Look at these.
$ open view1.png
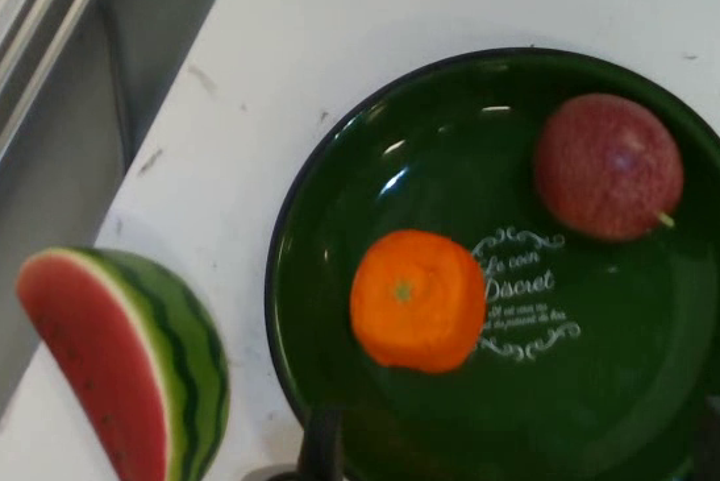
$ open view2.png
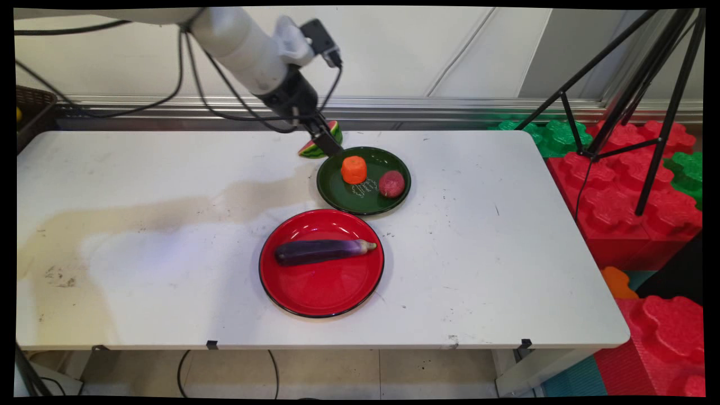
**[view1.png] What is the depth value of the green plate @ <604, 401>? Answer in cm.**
I'd estimate 36.3 cm.

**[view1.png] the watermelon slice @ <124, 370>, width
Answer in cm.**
roughly 7.6 cm

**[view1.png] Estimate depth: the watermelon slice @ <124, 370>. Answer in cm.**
Depth: 36.7 cm.

